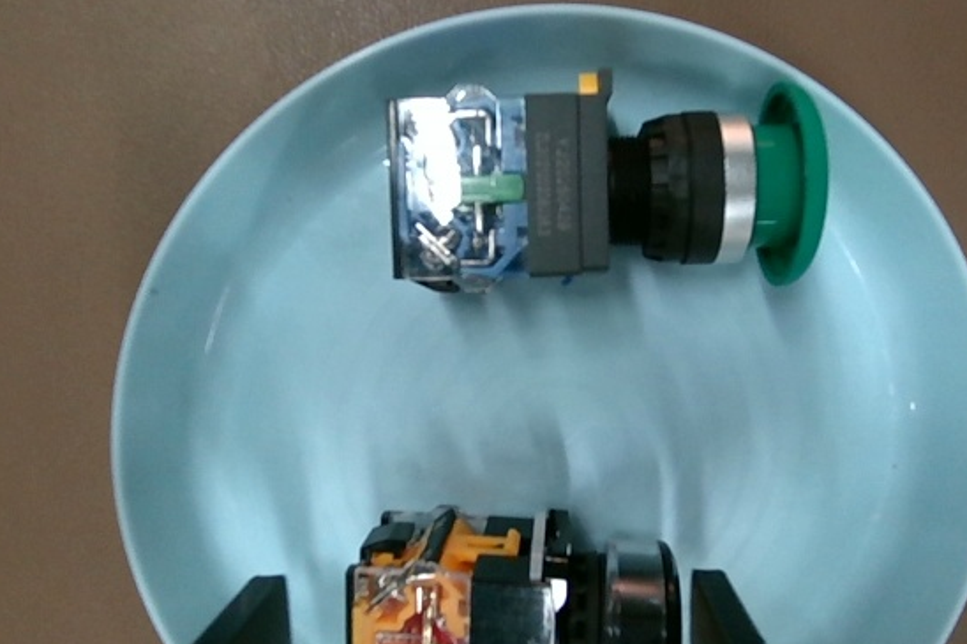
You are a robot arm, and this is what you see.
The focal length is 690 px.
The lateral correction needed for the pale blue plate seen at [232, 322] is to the left.
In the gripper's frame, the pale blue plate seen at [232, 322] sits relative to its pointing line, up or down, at 6cm up.
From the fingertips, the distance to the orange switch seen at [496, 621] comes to 3cm.
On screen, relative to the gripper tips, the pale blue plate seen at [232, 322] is higher.
